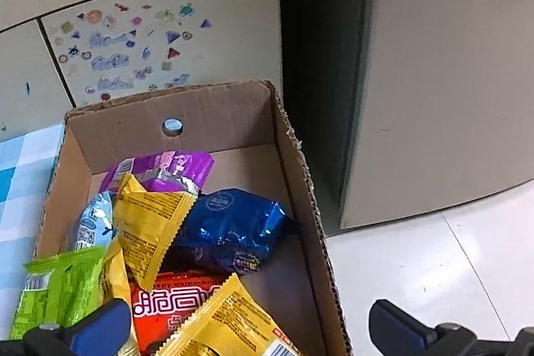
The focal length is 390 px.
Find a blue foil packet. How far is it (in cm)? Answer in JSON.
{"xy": [232, 229], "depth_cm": 24.1}
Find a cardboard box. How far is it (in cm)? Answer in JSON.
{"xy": [238, 121], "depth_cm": 34.5}
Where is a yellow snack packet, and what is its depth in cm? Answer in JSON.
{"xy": [148, 220], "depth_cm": 24.6}
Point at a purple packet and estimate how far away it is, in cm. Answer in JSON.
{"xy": [171, 170], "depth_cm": 30.1}
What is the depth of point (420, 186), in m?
0.563
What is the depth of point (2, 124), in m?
0.417
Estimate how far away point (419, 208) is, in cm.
61.3
